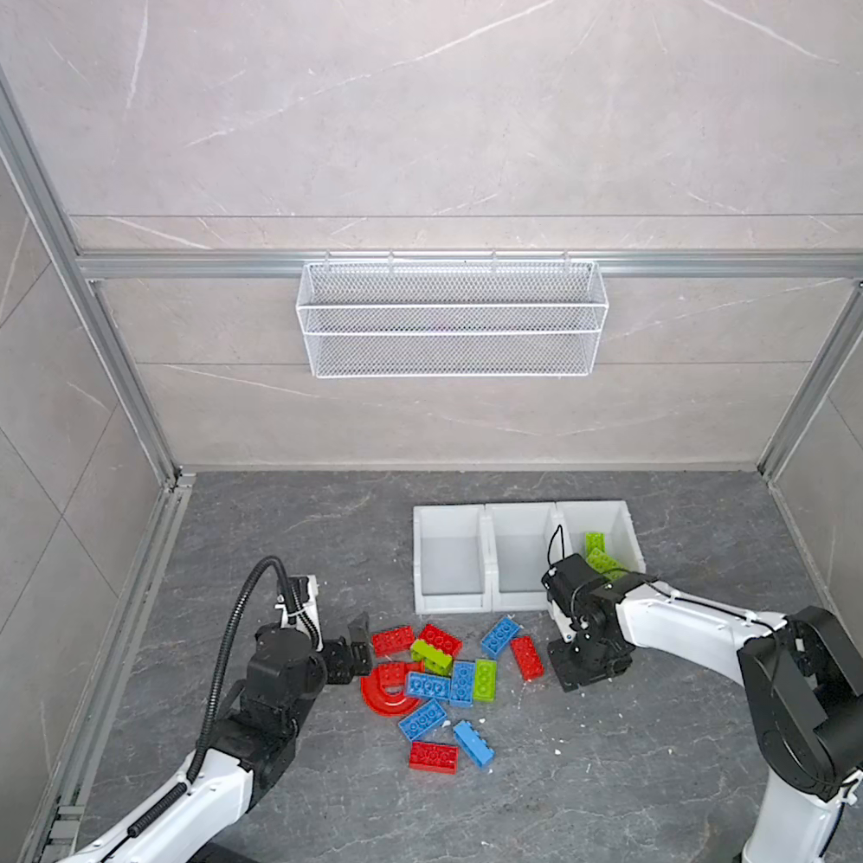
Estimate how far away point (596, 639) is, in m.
0.736
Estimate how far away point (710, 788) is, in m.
0.856
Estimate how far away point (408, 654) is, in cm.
97.1
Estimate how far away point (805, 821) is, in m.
0.559
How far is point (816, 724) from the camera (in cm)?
49.5
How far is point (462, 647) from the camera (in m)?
0.985
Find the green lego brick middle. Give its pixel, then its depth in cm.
(486, 672), 95.9 cm
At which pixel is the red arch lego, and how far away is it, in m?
(385, 691), 0.929 m
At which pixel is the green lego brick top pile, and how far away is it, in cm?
(435, 660), 94.6 cm
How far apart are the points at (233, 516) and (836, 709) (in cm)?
97.4
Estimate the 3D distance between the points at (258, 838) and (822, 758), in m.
0.665
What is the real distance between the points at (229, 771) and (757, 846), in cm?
52.8
